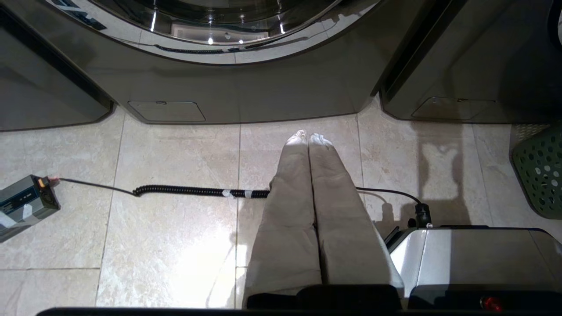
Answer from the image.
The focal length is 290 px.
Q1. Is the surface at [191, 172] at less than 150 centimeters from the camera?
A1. yes

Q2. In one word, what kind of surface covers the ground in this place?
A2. Tile

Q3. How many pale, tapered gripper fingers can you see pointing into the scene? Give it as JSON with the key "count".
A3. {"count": 2}

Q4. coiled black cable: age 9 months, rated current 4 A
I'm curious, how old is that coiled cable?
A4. 9 months old

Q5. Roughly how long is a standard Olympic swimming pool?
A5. An Olympic swimming pool is 50 metres long.

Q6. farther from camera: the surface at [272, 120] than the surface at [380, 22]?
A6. yes

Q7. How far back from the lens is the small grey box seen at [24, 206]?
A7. That's 71.8 centimeters.

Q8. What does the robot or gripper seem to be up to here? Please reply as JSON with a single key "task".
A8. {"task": "reaching toward the front of an appliance with a round door"}

